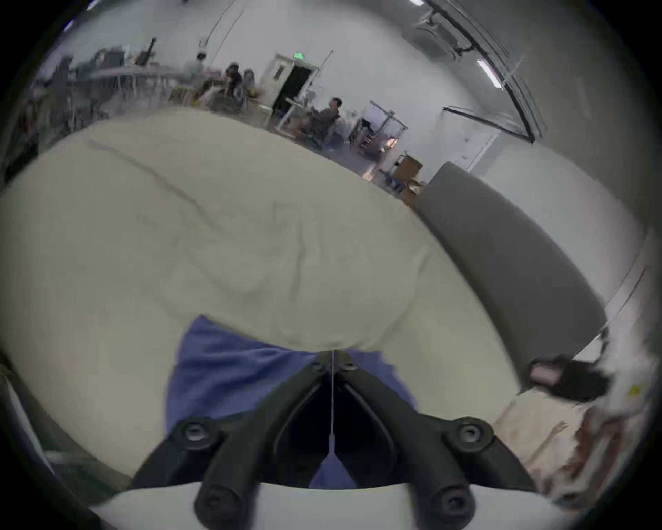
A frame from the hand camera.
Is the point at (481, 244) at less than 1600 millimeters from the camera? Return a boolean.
true
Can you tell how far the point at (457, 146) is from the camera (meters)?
The camera is 5.969 meters from the point at (457, 146).
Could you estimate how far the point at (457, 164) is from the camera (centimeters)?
611.6 centimeters or so.
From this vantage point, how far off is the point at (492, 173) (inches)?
I'd estimate 208.5 inches.
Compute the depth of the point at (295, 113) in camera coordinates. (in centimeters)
325.1 centimeters from the camera.
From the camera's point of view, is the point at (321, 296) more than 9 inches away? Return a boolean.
true
